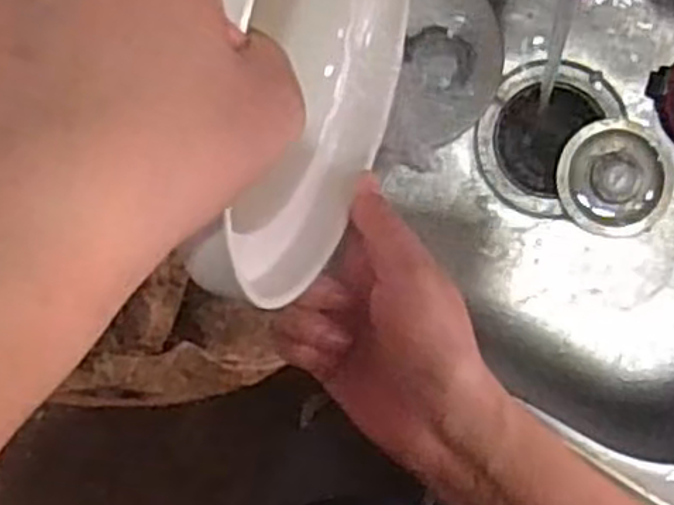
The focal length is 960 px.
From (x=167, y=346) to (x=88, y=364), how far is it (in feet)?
0.218

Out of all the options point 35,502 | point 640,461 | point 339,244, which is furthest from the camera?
point 35,502

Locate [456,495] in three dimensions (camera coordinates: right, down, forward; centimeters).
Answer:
(5.0, 10.4, 40.4)

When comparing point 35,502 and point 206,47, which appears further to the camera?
point 35,502

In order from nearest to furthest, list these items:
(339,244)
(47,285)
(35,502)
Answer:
(47,285), (339,244), (35,502)

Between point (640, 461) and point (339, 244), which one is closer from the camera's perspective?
point (339, 244)

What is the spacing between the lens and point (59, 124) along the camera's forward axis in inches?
9.19

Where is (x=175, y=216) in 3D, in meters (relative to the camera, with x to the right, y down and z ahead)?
(-0.038, -0.008, 0.248)

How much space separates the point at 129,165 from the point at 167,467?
130.3cm

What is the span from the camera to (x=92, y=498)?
148.6 cm

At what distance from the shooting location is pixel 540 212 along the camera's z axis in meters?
0.705

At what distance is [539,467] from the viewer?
1.285 ft

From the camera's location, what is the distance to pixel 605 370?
68.8 cm

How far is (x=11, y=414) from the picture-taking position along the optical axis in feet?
0.796

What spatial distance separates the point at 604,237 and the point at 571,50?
5.52 inches

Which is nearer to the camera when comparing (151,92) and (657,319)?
(151,92)

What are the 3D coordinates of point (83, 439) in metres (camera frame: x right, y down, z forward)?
(-0.358, 0.273, 1.478)

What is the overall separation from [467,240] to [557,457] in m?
0.330

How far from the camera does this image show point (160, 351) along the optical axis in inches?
29.61

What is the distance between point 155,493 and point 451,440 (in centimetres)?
116.0

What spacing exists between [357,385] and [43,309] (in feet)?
0.714

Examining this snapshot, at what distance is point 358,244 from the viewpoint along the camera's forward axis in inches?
16.98

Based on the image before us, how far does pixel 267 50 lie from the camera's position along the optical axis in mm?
279
